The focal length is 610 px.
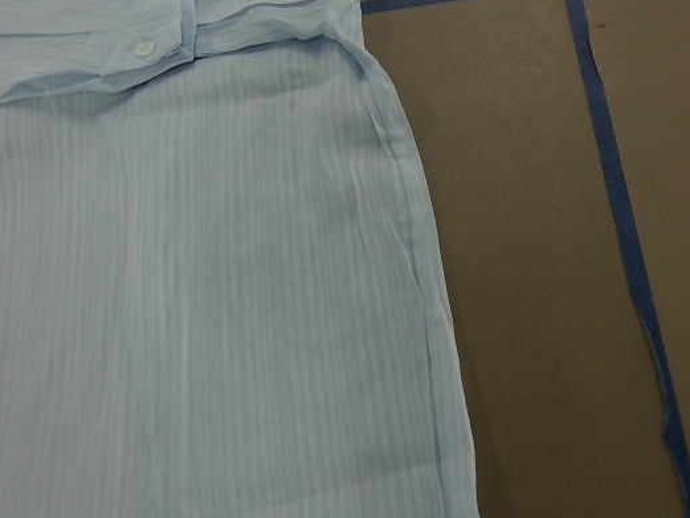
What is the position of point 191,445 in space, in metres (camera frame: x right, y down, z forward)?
(-0.072, 0.088, 0.295)

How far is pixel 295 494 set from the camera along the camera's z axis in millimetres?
281

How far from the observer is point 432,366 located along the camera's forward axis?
0.29 meters

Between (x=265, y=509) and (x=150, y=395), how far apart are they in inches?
3.14

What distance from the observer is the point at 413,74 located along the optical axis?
342 millimetres

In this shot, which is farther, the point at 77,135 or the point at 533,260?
the point at 77,135

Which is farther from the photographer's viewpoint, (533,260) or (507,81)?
(507,81)

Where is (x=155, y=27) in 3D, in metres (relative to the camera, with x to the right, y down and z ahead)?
(-0.117, -0.144, 0.382)

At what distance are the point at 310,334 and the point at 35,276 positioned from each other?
158mm

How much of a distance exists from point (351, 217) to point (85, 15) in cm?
23.2

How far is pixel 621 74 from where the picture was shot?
31.9 cm

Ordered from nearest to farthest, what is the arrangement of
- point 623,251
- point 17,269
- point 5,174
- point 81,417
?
point 623,251 < point 81,417 < point 17,269 < point 5,174

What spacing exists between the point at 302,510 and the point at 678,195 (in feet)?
0.76

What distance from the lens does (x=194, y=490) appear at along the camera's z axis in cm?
28.9

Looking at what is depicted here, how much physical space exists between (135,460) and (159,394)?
0.104ft

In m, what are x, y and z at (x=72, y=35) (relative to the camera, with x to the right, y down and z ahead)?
(-0.174, -0.143, 0.395)

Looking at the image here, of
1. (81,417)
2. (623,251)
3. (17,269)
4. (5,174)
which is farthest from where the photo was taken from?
(5,174)

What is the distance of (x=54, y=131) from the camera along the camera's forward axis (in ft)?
1.22

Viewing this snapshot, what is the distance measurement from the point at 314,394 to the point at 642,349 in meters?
0.15

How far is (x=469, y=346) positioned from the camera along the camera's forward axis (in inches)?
11.36

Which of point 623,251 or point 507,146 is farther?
point 507,146

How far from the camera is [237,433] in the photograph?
0.29 meters

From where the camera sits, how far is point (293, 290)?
12.29 inches
